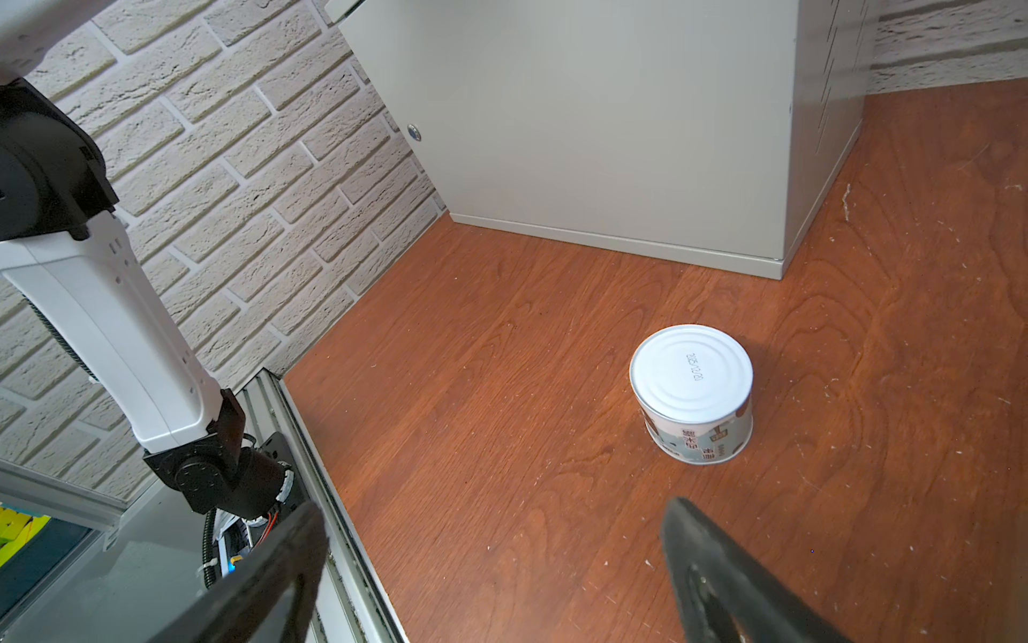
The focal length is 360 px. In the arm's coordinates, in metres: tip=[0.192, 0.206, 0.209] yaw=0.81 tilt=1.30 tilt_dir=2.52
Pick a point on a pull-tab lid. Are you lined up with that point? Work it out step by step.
Pull-tab lid: pixel (690, 371)
Where the gripper would land if lowered straight down: (640, 628)
Gap right in the picture ≈ 0.081 m
Gap up in the picture ≈ 0.119 m
Picture right, in the arm's axes = (cos(yaw), sin(yaw)) = (cos(0.81), sin(0.81)) = (0.689, 0.724)
Picture up, in the arm's axes = (-sin(yaw), cos(yaw)) = (-0.724, 0.689)
Move = gap right × picture right + gap up × picture up = 0.081 × (0.689, 0.724) + 0.119 × (-0.724, 0.689) = (-0.030, 0.141) m
Goal = tip + move = (0.192, 0.206) + (-0.030, 0.141) = (0.162, 0.347) m
Length of the move = √((-0.030)² + 0.141²) = 0.144 m
Lined up (within 0.02 m)? 0.144 ≥ 0.02, so no
